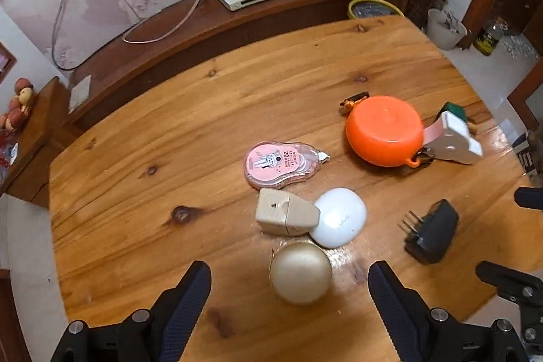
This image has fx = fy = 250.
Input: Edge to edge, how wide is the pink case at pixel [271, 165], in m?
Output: About 0.039 metres.
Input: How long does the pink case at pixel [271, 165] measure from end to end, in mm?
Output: Estimated 70 millimetres.
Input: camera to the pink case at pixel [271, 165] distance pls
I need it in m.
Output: The depth is 0.223 metres.
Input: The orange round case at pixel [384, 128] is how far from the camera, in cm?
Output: The orange round case at pixel [384, 128] sits about 19.9 centimetres away.
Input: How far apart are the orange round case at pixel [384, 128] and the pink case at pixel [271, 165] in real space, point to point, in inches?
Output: It's about 4.2 inches.
